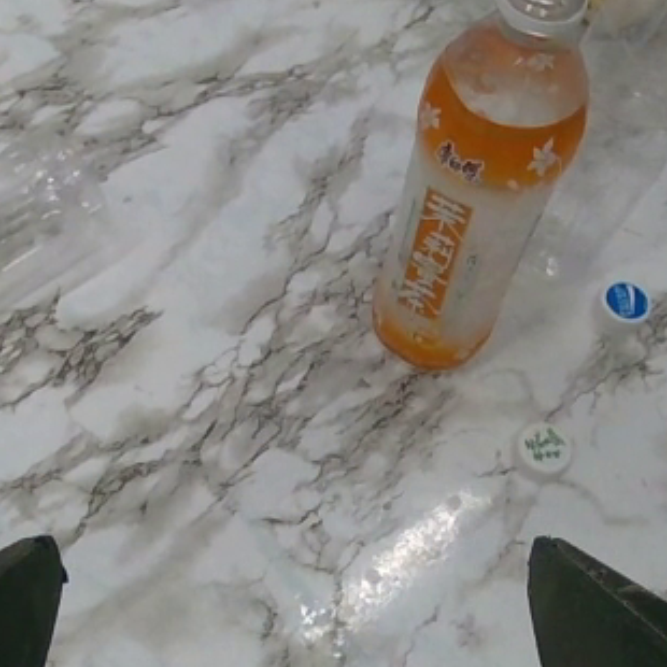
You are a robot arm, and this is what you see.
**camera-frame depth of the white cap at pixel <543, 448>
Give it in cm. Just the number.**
43.6

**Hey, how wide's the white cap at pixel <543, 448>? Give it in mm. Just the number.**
28

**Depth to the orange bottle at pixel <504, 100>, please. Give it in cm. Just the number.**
29.7

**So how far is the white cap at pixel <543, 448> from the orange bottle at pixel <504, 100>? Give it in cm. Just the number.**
19.2

